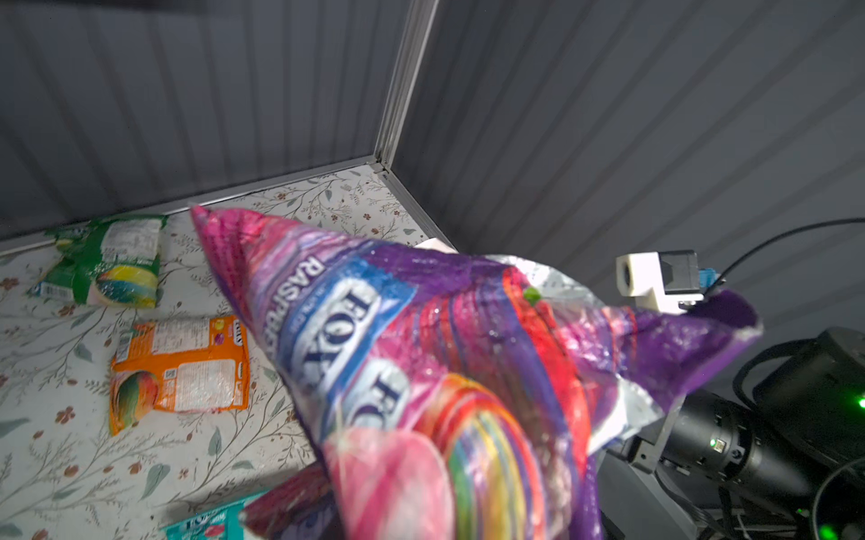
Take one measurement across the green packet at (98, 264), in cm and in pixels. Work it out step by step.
True size ~ 11.3 cm
Edge pixels: (95, 304), (102, 220)
Apparent size = sqrt((102 - 95)**2 + (304 - 220)**2) = 84 px
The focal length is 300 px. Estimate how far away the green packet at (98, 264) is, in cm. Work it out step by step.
Distance from the camera = focal length * true size / apparent size = 300 * 11.3 / 84 = 40.4 cm
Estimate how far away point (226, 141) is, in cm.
53.5
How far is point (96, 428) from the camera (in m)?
0.358
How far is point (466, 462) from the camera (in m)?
0.056
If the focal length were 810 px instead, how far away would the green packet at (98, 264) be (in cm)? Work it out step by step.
Distance from the camera = focal length * true size / apparent size = 810 * 11.3 / 84 = 109.0 cm
